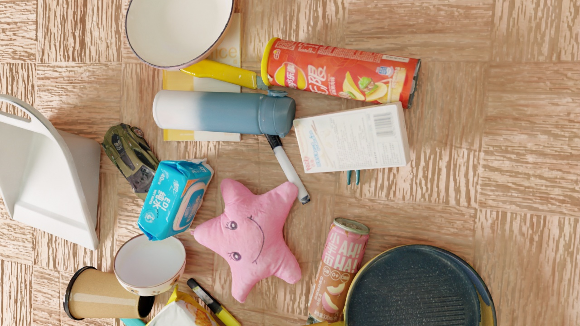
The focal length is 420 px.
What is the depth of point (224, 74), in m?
0.657
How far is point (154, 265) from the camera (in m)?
0.661
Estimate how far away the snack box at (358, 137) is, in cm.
58.5
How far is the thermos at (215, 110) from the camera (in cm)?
64.0
